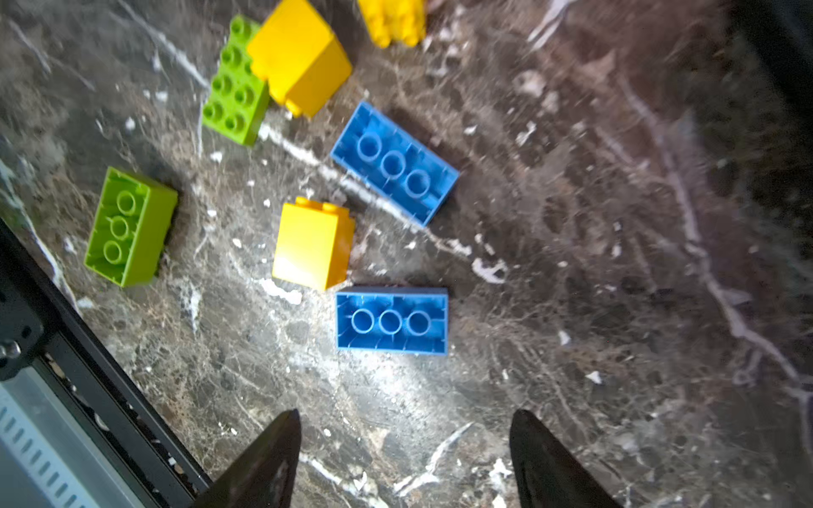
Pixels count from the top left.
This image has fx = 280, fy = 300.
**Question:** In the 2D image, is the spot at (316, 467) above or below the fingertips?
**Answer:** The spot at (316, 467) appears below the fingertips in the 2D image.

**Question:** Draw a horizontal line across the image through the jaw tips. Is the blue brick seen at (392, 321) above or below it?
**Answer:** The blue brick seen at (392, 321) appears above the jaw tips in the image.

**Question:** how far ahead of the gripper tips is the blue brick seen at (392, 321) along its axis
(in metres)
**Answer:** The blue brick seen at (392, 321): 0.072 metres.

